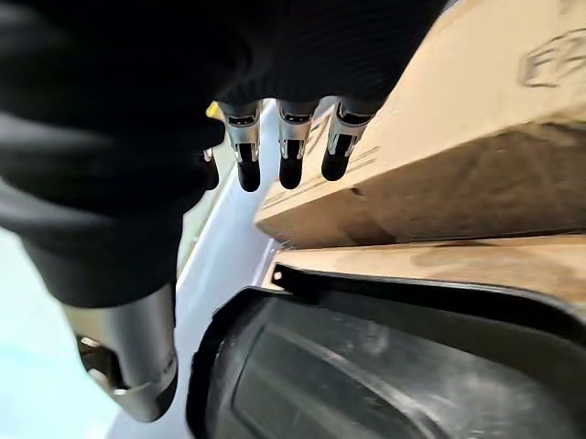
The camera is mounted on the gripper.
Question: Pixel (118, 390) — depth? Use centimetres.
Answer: Roughly 7.7 centimetres.

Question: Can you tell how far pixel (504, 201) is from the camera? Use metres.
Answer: The camera is 0.171 metres from pixel (504, 201).

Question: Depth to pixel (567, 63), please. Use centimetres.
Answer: Estimated at 12.5 centimetres.

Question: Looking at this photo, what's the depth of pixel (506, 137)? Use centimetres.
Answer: Its depth is about 14.1 centimetres.

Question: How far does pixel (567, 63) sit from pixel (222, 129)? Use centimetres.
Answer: 16.2 centimetres

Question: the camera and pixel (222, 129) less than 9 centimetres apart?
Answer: yes

